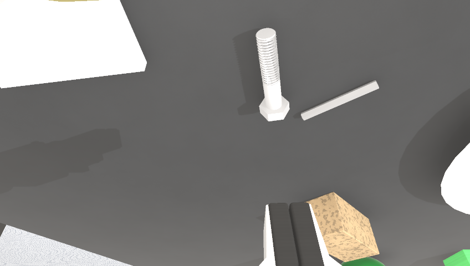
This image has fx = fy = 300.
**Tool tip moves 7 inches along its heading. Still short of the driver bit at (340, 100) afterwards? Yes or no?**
No.

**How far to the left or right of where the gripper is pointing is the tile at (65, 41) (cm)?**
Probably 12.1 centimetres left.

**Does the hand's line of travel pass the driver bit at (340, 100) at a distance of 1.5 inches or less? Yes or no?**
No.

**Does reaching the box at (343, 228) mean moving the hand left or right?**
Right, judging by the image.

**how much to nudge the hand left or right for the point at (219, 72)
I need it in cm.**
3.1 centimetres left, more or less.

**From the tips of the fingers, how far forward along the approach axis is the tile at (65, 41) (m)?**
Looks like 0.094 metres.

